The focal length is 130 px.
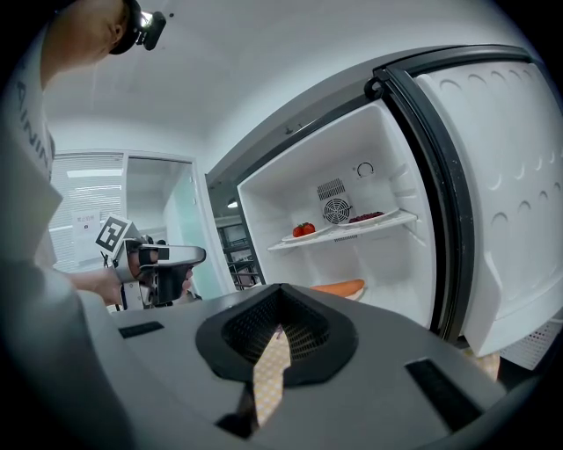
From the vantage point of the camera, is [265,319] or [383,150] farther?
[383,150]

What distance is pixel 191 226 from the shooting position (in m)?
1.661

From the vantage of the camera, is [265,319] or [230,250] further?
[230,250]

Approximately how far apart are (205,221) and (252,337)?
1775mm

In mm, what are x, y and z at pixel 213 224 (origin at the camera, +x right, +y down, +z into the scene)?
(-910, 19, 1625)

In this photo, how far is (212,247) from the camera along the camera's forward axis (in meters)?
1.539

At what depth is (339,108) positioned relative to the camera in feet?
0.537

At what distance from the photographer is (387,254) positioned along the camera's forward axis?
1.045 ft

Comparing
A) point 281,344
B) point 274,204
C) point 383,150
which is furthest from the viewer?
point 274,204

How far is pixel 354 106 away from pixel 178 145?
7.270ft

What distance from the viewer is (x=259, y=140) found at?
136.0cm

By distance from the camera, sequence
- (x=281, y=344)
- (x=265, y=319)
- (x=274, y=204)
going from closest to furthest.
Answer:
(x=265, y=319)
(x=281, y=344)
(x=274, y=204)

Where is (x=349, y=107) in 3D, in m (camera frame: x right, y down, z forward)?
(0.104, -0.180, 0.156)

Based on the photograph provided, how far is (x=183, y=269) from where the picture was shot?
0.172 meters

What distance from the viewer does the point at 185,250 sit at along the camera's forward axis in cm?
17.2

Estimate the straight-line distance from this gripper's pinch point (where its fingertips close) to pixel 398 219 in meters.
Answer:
0.233

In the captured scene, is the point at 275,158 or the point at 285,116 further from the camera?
the point at 285,116

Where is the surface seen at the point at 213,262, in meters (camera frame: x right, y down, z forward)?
(-0.855, 0.483, 1.495)

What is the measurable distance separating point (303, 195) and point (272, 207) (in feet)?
0.391

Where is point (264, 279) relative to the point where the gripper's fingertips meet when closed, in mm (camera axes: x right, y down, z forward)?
(-43, 99, 231)

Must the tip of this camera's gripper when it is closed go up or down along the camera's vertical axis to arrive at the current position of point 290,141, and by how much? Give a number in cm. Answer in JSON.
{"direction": "up", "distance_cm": 20.6}

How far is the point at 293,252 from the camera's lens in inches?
17.33

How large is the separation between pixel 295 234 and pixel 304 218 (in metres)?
0.128

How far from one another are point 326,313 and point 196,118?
2823mm

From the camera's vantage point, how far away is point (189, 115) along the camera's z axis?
5.085 ft

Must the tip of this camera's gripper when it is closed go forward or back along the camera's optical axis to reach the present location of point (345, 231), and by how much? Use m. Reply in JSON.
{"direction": "forward", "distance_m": 0.147}

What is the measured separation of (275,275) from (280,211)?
0.204 metres
